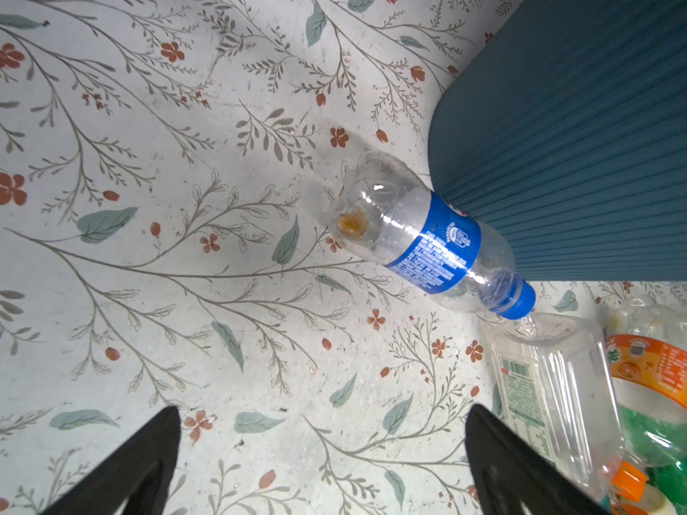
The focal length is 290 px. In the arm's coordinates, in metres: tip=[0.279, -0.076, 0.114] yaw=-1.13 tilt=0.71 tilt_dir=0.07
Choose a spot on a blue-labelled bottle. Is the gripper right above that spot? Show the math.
Blue-labelled bottle: pixel (394, 222)
Spot straight below the gripper: (271, 371)
Offset right in the picture ≈ 0.060 m
Offset up in the picture ≈ 0.083 m
Picture right, in the arm's axes = (cos(yaw), sin(yaw)) = (cos(-1.13), sin(-1.13)) = (0.427, -0.904)
Picture up, in the arm's axes = (-sin(yaw), cos(yaw)) = (0.904, 0.427)
Move = offset right × picture right + offset up × picture up = 0.060 × (0.427, -0.904) + 0.083 × (0.904, 0.427) = (0.101, -0.019) m
Target = tip + move = (0.279, -0.076) + (0.101, -0.019) = (0.380, -0.095) m
Length of the move = √(0.101² + (-0.019)²) = 0.103 m
Lined up (within 0.02 m)? 0.103 ≥ 0.02, so no
